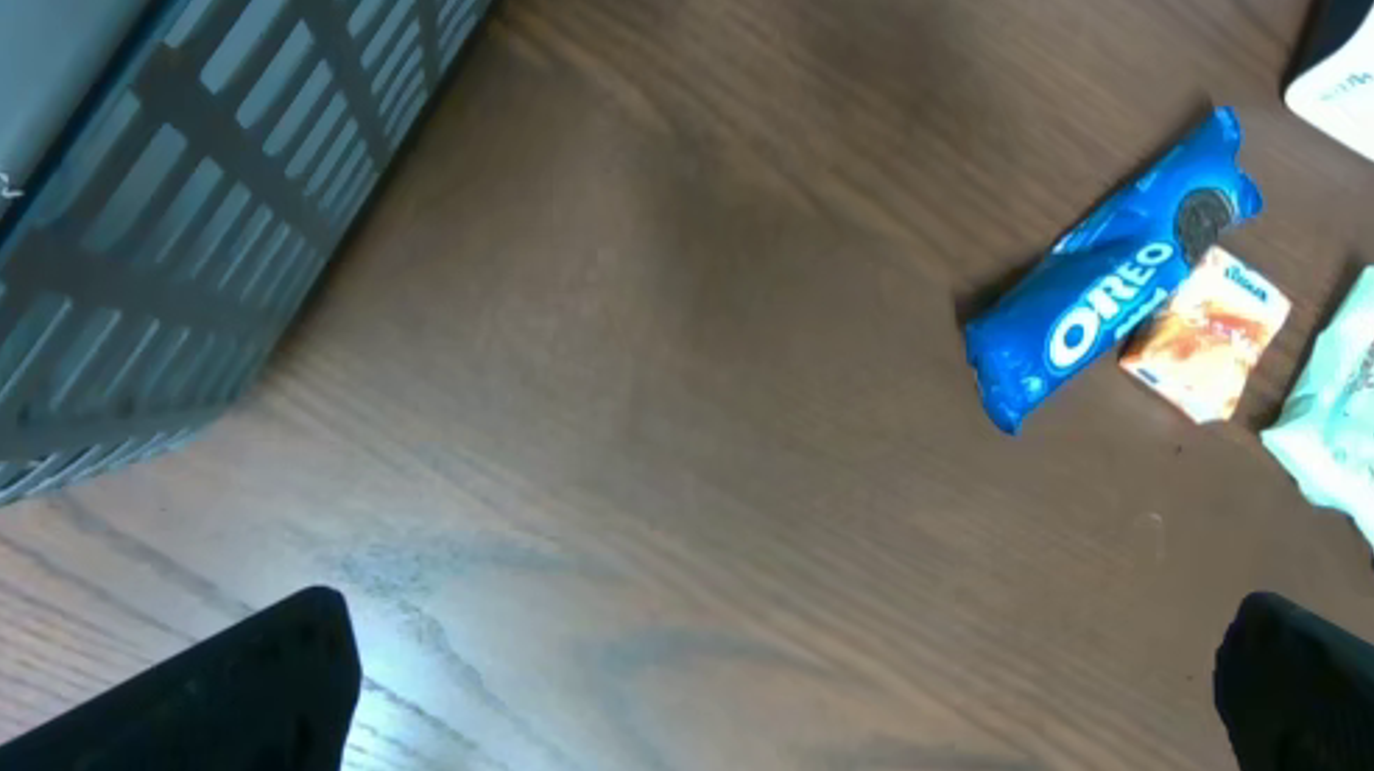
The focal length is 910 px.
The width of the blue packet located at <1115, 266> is 5.4 centimeters.
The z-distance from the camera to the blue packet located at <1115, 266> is 41.4 centimeters.
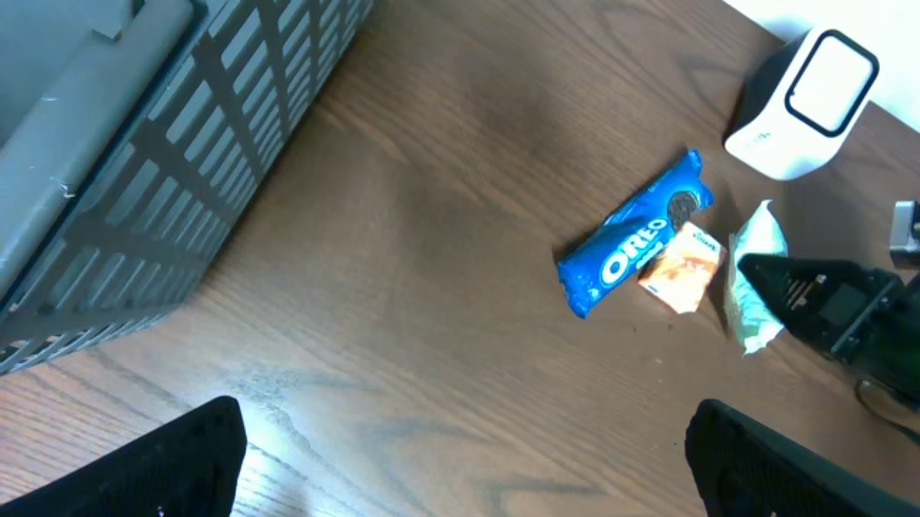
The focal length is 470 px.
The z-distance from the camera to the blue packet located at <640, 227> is 41.4 centimeters.
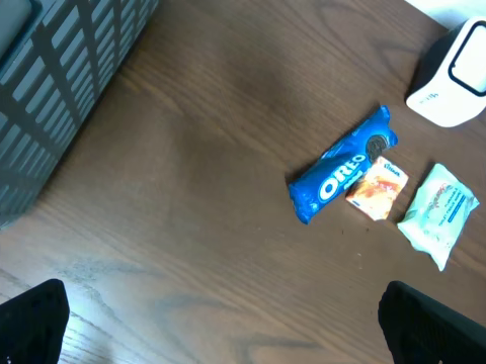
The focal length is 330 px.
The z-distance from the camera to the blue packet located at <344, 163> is 41.2 centimeters.
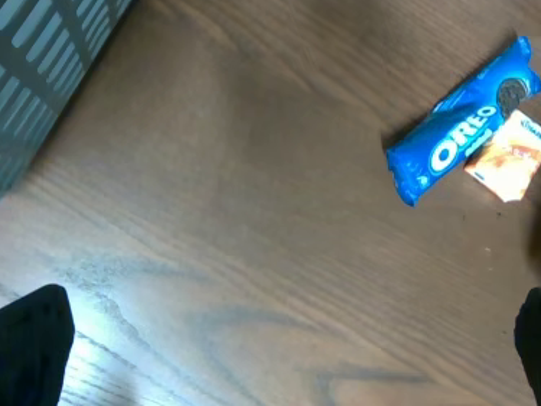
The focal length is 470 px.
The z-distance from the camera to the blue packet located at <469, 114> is 41.4 centimeters.
